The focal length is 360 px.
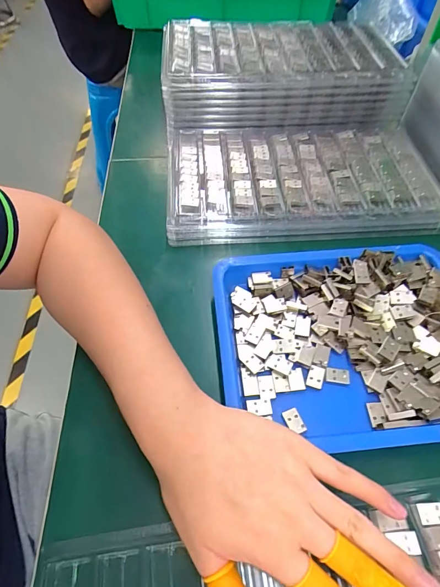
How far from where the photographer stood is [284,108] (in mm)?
435

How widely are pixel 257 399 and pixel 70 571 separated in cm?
15.6

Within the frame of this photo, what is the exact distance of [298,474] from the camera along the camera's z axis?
0.671 feet

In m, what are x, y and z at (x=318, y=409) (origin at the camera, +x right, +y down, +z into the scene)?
(0.074, 0.087, 0.268)

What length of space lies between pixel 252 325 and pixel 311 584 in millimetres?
171

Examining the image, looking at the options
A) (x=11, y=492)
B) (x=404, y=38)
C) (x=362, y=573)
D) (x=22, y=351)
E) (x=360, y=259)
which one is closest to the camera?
(x=362, y=573)

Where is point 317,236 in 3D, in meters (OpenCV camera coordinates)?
(0.103, -0.060, 0.376)

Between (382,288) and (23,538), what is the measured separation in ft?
1.386

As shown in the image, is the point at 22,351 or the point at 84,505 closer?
the point at 84,505

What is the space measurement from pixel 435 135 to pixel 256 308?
414 millimetres

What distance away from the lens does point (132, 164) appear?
473 millimetres

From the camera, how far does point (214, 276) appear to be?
0.319m

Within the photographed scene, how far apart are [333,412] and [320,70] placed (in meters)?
0.373

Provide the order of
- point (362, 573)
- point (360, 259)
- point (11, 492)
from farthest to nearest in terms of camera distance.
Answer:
point (11, 492) > point (360, 259) > point (362, 573)

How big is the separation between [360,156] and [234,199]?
16.6 cm

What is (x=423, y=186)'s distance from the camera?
0.388 m

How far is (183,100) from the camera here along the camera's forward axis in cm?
42.4

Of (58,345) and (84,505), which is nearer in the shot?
(84,505)

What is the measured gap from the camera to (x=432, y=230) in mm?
378

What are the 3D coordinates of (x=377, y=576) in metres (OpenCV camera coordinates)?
(0.081, 0.146, 0.184)

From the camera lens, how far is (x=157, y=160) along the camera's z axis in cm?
46.7

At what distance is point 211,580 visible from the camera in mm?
192
